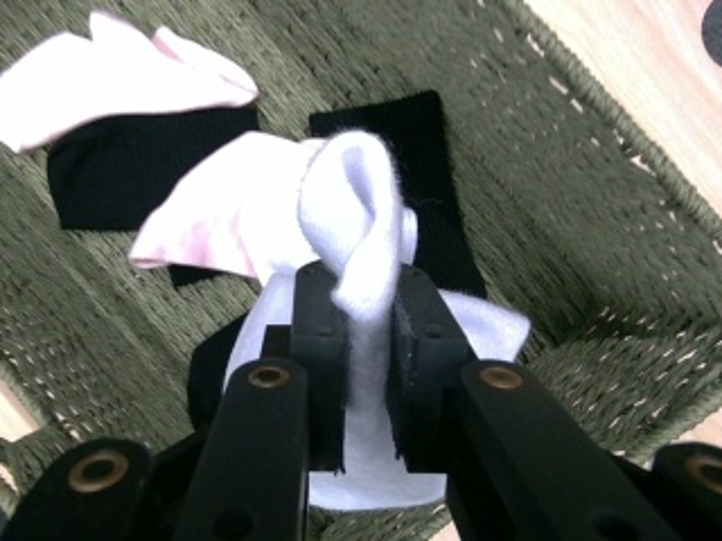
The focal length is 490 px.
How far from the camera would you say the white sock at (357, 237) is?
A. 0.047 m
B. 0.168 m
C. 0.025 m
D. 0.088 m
D
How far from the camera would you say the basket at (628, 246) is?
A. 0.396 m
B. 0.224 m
B
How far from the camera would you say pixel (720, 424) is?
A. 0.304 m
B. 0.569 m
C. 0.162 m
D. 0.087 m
A
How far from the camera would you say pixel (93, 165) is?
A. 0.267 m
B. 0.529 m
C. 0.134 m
A
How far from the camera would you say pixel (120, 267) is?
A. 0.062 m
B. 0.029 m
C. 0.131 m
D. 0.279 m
D
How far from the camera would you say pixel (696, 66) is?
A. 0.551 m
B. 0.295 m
B
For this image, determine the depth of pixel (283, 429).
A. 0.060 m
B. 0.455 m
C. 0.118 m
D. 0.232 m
A
